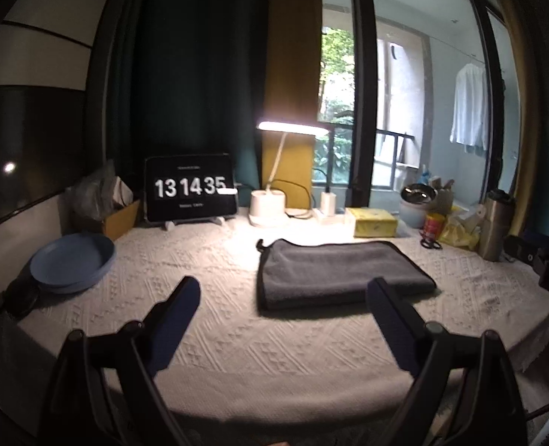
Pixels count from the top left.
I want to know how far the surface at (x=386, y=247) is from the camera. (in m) Around 0.457 metres.
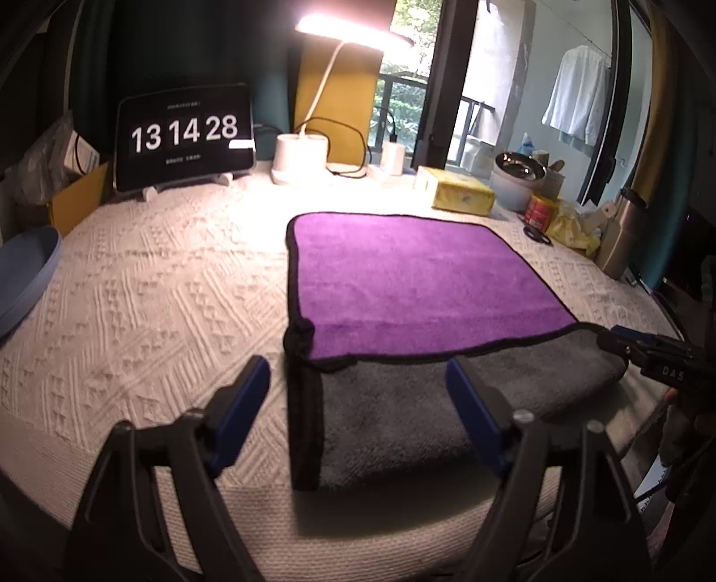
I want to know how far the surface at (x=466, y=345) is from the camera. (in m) Around 0.190 metres.
